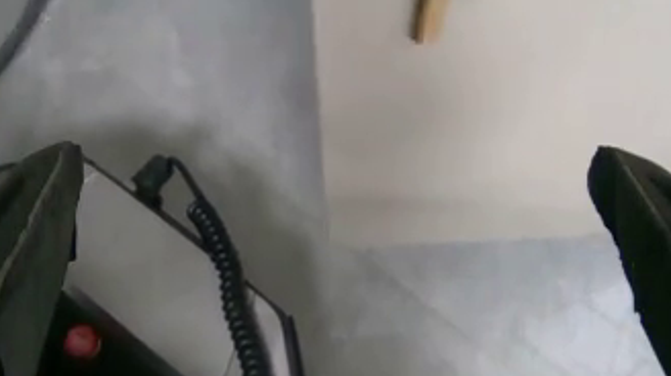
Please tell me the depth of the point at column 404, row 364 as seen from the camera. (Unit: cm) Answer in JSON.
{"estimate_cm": 75.2}
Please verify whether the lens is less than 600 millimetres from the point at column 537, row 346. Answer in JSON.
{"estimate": false}
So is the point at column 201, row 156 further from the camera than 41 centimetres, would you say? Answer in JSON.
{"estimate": true}
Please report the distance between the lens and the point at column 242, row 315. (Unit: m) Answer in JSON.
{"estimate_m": 0.630}
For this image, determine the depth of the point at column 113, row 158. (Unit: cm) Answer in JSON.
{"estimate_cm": 82.5}
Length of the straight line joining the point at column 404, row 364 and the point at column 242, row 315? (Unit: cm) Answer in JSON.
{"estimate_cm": 21.8}
